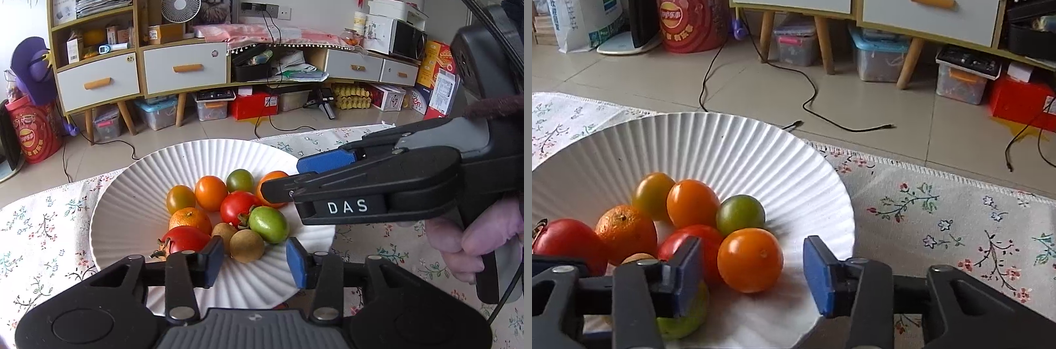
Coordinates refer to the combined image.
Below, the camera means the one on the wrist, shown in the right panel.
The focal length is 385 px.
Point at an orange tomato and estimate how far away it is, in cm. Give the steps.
Position in the image: (750, 260)
Edge pixels: (716, 261), (784, 261)
Size in pixels = 784 - 716 = 68 px
Physical size: about 2.9 cm
Depth = focal length * physical size / size in pixels = 385 * 2.9 / 68 = 16.4 cm
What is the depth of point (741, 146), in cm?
25.7
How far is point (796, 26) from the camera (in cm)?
110.2
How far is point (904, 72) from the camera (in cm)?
100.3
